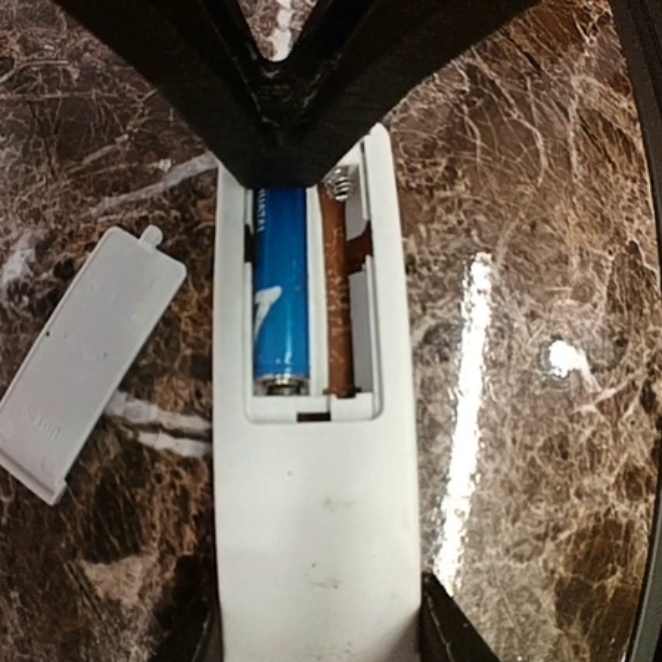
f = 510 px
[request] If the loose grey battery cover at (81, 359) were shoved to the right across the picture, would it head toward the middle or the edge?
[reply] the middle
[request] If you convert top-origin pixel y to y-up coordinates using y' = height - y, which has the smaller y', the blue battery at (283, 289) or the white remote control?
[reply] the white remote control
